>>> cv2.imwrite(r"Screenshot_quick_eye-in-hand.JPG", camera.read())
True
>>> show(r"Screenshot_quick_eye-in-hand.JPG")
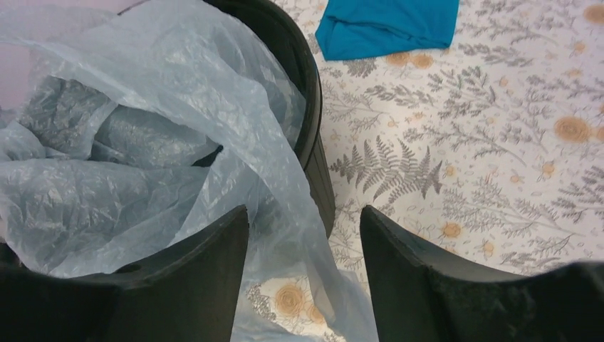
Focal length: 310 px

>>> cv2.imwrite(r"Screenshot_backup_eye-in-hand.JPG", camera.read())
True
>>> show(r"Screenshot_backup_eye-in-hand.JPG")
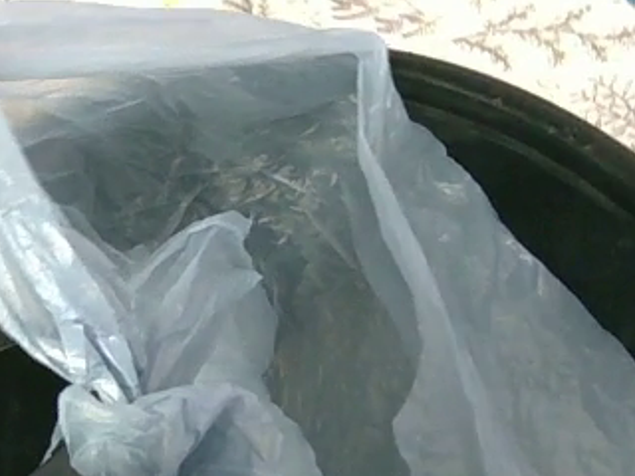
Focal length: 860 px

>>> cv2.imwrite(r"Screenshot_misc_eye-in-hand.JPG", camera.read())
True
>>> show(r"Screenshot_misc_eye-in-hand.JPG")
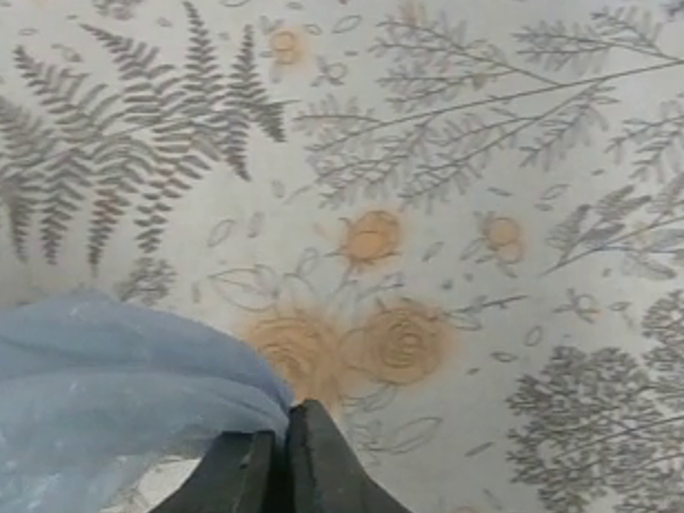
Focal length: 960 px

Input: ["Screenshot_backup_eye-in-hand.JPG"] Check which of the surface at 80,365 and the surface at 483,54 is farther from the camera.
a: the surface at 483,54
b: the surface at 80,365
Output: a
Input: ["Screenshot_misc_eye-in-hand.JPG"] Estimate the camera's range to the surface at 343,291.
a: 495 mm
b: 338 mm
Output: b
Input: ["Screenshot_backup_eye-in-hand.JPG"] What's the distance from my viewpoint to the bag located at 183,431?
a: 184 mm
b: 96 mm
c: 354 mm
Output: b
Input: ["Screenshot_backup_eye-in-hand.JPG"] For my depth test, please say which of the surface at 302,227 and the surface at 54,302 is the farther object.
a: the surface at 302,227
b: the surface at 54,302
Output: a
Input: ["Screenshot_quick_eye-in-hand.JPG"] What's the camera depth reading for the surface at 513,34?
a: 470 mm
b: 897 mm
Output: a
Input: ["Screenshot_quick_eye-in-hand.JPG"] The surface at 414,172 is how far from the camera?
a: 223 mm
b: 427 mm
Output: b
